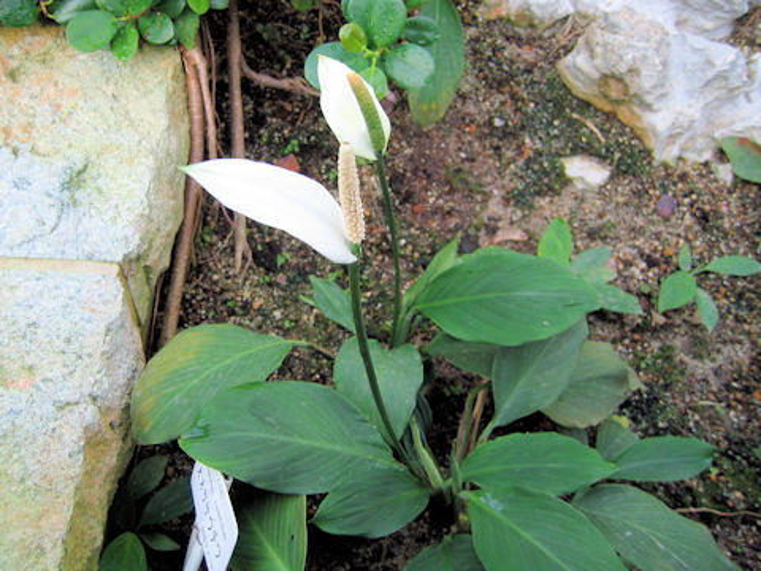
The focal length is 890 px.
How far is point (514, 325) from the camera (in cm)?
92.5
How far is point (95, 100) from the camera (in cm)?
111.1
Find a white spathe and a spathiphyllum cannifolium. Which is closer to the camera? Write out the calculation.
White spathe: at (278, 202), depth ≈ 66.7 cm
Spathiphyllum cannifolium: at (352, 108), depth ≈ 73.5 cm
Comparison: 66.7 < 73.5
Closer to the camera: white spathe
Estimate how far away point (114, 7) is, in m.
1.080
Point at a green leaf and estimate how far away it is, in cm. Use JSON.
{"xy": [286, 436], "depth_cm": 88.7}
